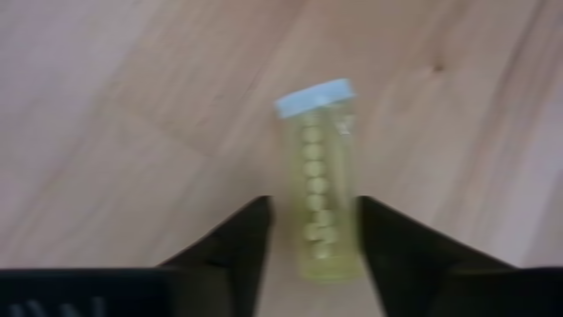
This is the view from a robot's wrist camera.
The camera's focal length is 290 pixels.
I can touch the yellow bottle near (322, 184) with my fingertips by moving 0.2 in right, 0.3 in up and 0.2 in forward.
